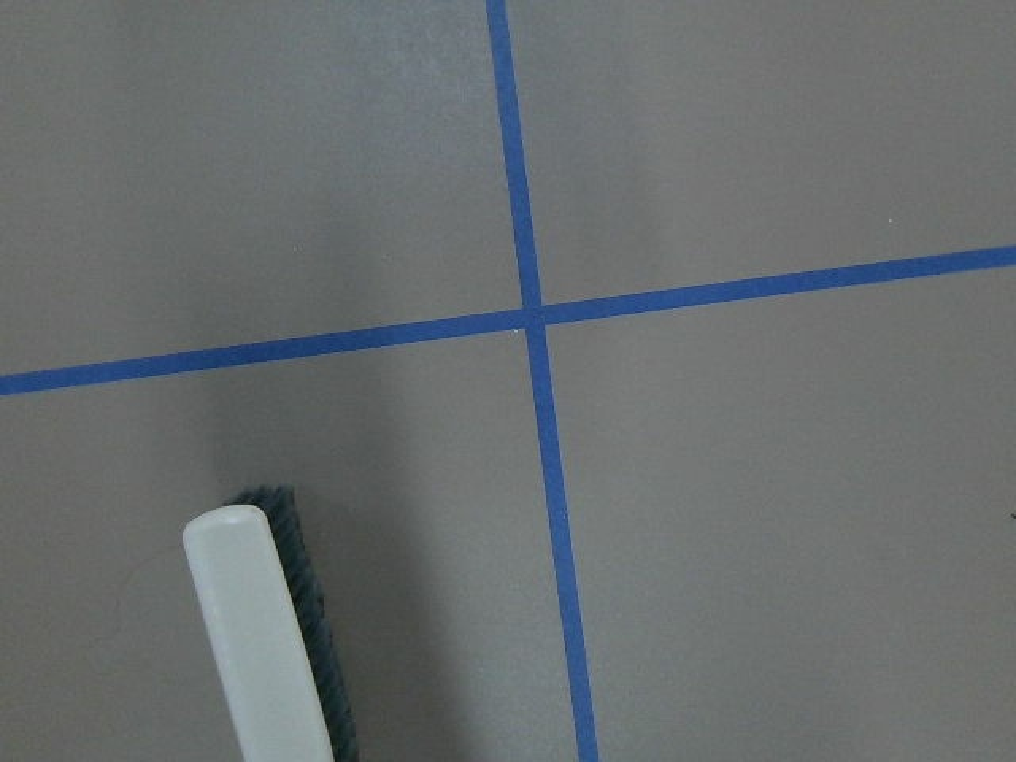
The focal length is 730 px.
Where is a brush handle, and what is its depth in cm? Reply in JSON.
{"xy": [245, 599], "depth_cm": 32.0}
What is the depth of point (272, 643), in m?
0.32
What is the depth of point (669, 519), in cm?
37.1
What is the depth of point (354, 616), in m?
0.37
